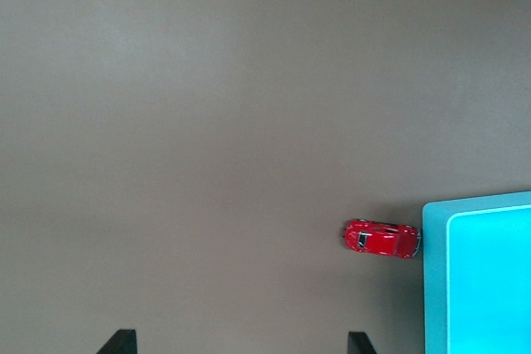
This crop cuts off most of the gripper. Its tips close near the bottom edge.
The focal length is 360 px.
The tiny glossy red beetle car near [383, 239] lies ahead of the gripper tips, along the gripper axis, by 0.339 meters.
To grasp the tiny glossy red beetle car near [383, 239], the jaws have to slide right.
